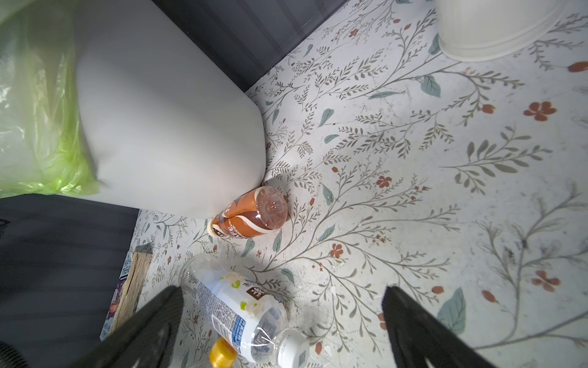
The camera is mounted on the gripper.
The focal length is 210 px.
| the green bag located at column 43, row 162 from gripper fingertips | 22.8 cm |
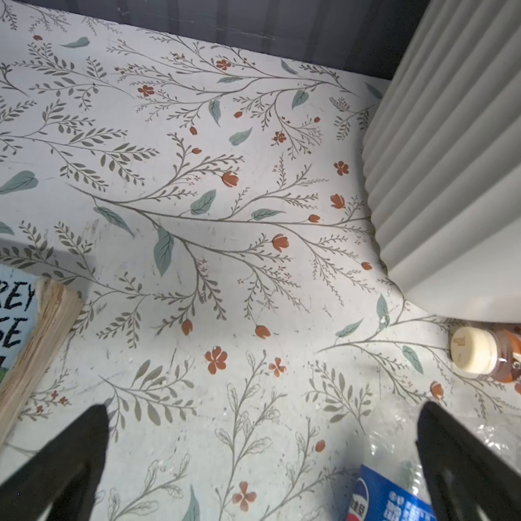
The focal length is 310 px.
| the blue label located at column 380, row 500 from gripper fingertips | 13.3 cm |
